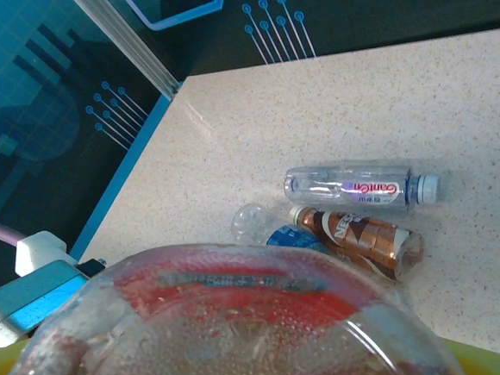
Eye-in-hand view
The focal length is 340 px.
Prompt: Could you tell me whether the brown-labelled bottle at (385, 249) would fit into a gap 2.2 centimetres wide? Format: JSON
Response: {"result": false}

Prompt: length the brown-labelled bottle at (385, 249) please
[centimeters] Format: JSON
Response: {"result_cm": 16.2}

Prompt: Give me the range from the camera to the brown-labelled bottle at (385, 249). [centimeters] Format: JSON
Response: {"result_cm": 33.5}

